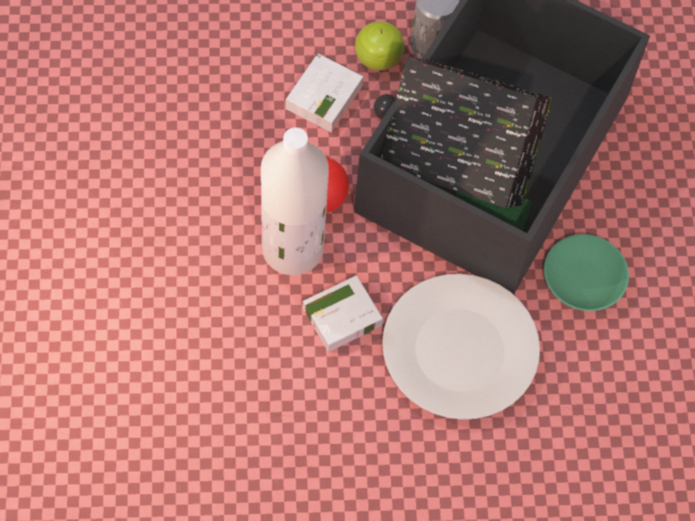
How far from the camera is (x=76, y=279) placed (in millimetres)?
2335

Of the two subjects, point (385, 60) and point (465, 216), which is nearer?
point (465, 216)

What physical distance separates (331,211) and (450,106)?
25.0cm

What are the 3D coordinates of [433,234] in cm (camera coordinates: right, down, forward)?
(12.0, -3.7, 232.6)

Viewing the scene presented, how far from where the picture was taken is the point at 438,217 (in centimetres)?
227.7

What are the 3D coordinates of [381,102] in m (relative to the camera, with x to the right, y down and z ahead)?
(0.050, -0.233, 2.438)

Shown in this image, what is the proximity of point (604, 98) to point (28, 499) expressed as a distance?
1030 millimetres

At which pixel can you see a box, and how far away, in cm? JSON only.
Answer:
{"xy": [324, 92], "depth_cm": 245.1}

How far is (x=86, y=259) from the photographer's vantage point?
92.50 inches

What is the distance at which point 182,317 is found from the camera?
7.599ft

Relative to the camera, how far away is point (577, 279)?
2363mm

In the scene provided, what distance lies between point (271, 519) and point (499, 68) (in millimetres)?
783

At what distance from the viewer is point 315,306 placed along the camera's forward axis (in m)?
2.302

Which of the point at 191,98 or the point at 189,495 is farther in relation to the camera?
the point at 191,98

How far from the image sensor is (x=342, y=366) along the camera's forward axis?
7.525 feet

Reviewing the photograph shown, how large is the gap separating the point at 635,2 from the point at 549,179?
35.3cm

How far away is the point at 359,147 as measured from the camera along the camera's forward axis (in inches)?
96.34

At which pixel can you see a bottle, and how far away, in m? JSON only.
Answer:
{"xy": [294, 204], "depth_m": 2.158}
